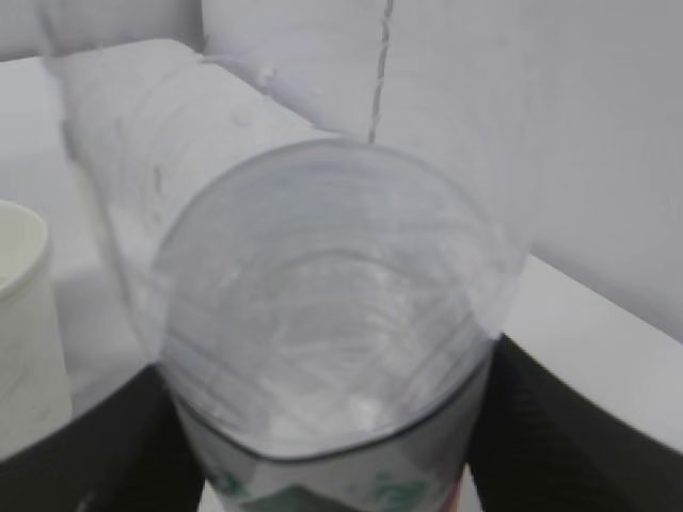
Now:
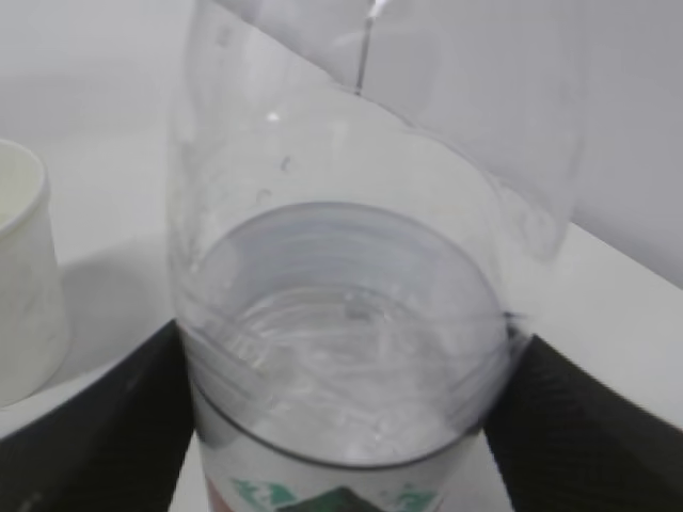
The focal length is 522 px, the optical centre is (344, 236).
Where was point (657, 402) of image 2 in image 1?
hidden
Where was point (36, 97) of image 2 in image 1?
[67, 178]
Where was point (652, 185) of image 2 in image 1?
[647, 244]
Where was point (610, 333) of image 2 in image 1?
[616, 392]
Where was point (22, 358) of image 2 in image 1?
hidden
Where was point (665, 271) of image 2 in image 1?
[668, 325]
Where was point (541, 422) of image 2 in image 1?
on the gripper
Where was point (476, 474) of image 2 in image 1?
out of view
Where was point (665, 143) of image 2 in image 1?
[656, 206]
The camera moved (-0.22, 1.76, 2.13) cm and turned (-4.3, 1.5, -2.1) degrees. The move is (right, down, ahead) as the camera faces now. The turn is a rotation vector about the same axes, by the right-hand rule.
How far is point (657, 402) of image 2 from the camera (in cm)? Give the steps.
Match in image 1: hidden, so can't triangulate
Depth ≈ 25.2 cm
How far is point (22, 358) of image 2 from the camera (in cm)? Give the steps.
Match in image 1: hidden, so can't triangulate
Depth ≈ 20.4 cm
